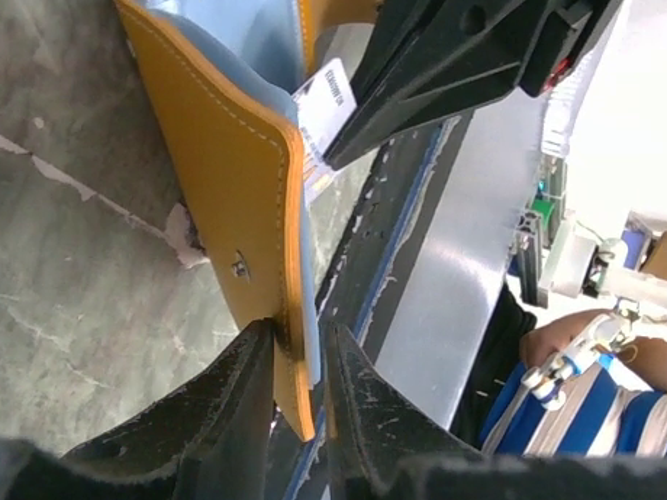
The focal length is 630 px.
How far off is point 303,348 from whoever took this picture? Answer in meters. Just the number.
0.147
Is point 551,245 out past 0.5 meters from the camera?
yes
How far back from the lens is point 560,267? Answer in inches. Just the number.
42.6
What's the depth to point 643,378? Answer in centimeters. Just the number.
114.1
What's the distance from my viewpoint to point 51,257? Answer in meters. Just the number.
0.166
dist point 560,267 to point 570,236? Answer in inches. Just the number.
2.2
